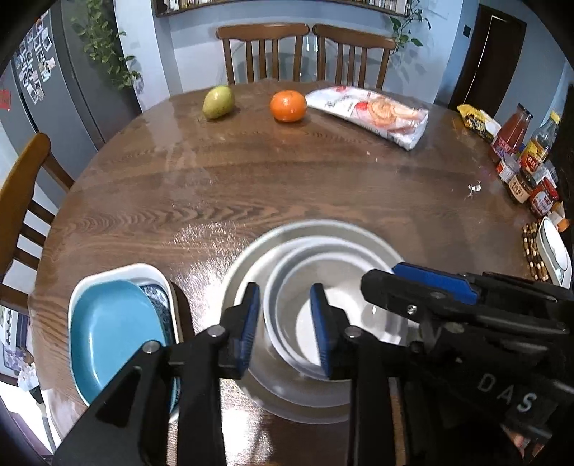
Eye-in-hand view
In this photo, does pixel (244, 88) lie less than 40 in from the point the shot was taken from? Yes
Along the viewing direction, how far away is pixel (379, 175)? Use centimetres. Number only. 28.1
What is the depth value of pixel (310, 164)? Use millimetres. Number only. 286
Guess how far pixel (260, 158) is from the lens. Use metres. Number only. 0.290
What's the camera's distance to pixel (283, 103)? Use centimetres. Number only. 30.7
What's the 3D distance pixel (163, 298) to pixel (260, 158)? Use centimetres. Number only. 21.5
